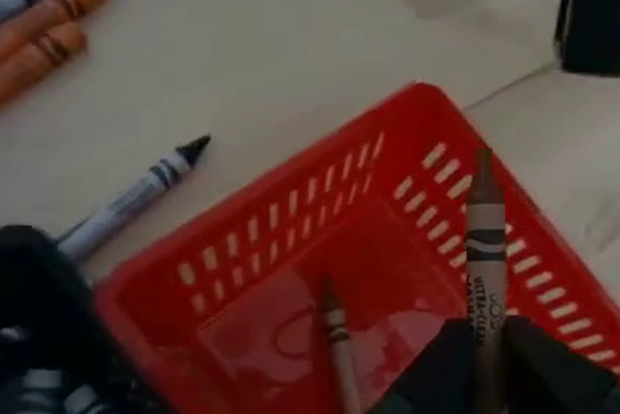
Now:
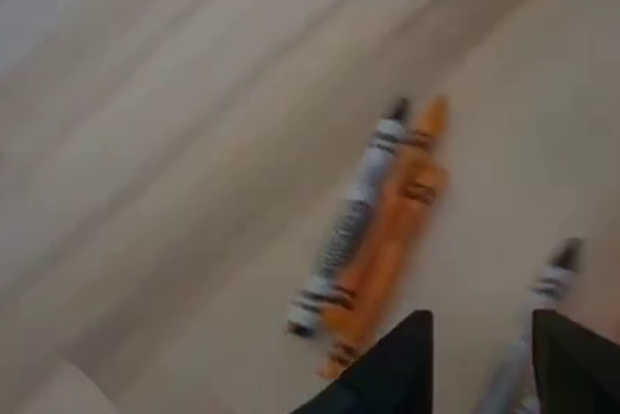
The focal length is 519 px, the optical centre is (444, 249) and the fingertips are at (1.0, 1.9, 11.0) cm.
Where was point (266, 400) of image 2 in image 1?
out of view
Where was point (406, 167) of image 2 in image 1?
[42, 19]
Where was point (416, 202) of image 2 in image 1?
[37, 50]
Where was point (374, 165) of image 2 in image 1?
[3, 1]
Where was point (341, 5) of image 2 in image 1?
out of view
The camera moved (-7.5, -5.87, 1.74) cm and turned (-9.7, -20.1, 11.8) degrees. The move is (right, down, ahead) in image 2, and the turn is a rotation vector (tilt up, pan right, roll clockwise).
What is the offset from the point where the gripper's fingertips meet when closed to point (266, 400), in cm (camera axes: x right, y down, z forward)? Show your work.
Match in image 1: out of view, so can't triangulate
Depth ≈ 17.5 cm
Right of the camera = (x - centre x) * depth / focal length = (266 - 444) * 17.5 / 519 = -6.0 cm
Down from the camera = (y - centre y) * depth / focal length = (400 - 249) * 17.5 / 519 = 5.1 cm
Offset = (right, down, depth) - fingertips = (-6.0, 5.1, 17.5) - (1.0, 1.9, 11.0) = (-7.0, 3.2, 6.5) cm
Is that point where the fingertips would close? no
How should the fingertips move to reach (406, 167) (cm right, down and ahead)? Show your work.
Match in image 1: (42, 19)
Lens distortion: small
With the camera's turn undone = (42, 19) rotated by (9.7, 20.1, -11.8) degrees = (222, 24)
Shift in x = 222 - 406 = -184 px
Pixels from centre = 222 - 444 = -222 px
Depth = (focal length * move right - pixels from centre * move ahead) / shift = (519 * (-7.5) - (-222) * 1.74) / (-184) = (-3892.5 - (-386.28)) / (-184) = -3506.22 / (-184) = 19.1 cm
Right of the camera = (x - centre x) * depth / focal length = (406 - 444) * 19.1 / 519 = -1.4 cm
Down from the camera = (y - centre y) * depth / focal length = (167 - 249) * 19.1 / 519 = -3.0 cm
Offset = (right, down, depth) - fingertips = (-1.4, -3.0, 19.1) - (1.0, 1.9, 11.0) = (-2.4, -4.9, 8.1) cm
Is that point where the fingertips would close? no
